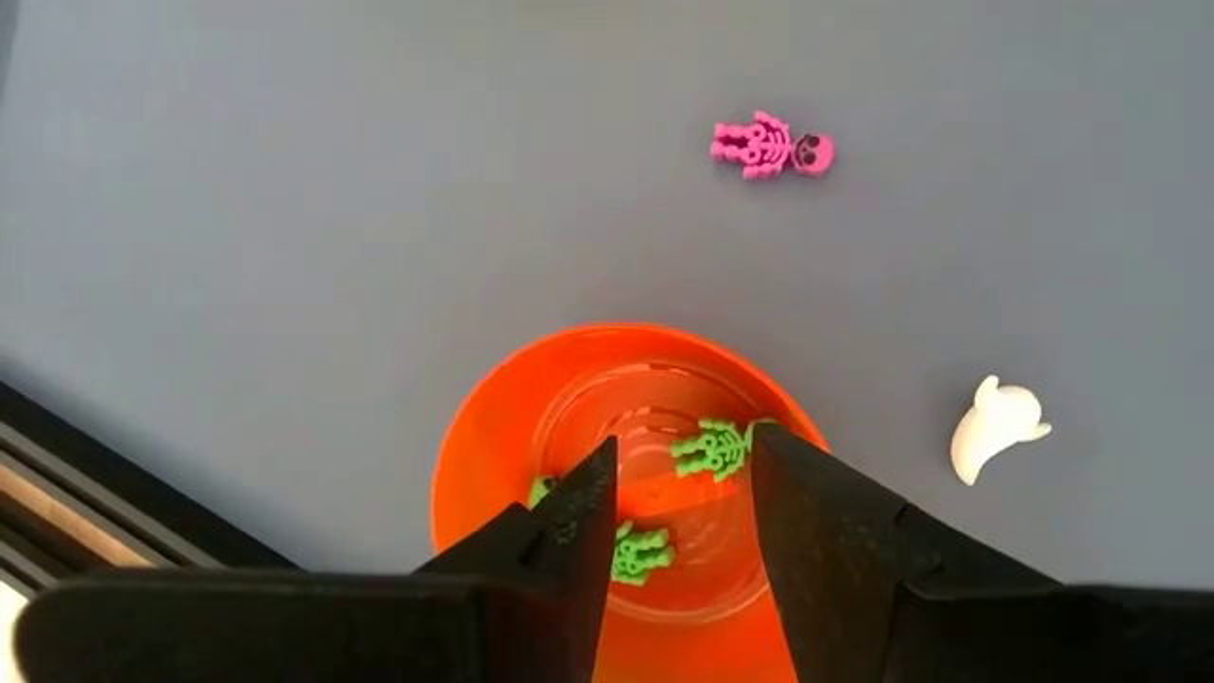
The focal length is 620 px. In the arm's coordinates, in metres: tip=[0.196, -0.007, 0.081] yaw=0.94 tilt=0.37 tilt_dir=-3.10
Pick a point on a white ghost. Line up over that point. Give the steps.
White ghost: pixel (1000, 424)
Going straight down, the gripper lands at: (709, 392)
Offset right in the picture ≈ 0.081 m
Offset up in the picture ≈ -0.007 m
Picture right, in the arm's axes = (cos(yaw), sin(yaw)) = (cos(0.94), sin(0.94)) = (0.590, 0.808)
Picture up, in the arm's axes = (-sin(yaw), cos(yaw)) = (-0.808, 0.590)
Move = offset right * picture right + offset up * picture up = 0.081 * (0.590, 0.808) + (-0.007) * (-0.808, 0.590) = (0.053, 0.061) m
Target = tip + move = (0.196, -0.007) + (0.053, 0.061) = (0.249, 0.054) m
Distance to move = sqrt(0.053^2 + 0.061^2) = 0.081 m
Already lined up (within 0.02 m)? 0.081 >= 0.02, so no
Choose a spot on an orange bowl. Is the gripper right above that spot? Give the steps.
Orange bowl: pixel (626, 380)
Going straight down, the gripper lands at: (709, 392)
Offset right in the picture ≈ -0.026 m
Offset up in the picture ≈ 0.003 m
Picture right, in the arm's axes = (cos(yaw), sin(yaw)) = (cos(0.94), sin(0.94)) = (0.590, 0.808)
Picture up, in the arm's axes = (-sin(yaw), cos(yaw)) = (-0.808, 0.590)
Move = offset right * picture right + offset up * picture up = -0.026 * (0.590, 0.808) + 0.003 * (-0.808, 0.590) = (-0.018, -0.019) m
Target = tip + move = (0.196, -0.007) + (-0.018, -0.019) = (0.178, -0.026) m
Distance to move = sqrt((-0.018)^2 + (-0.019)^2) = 0.026 m
Lined up (within 0.02 m)? 0.026 >= 0.02, so no
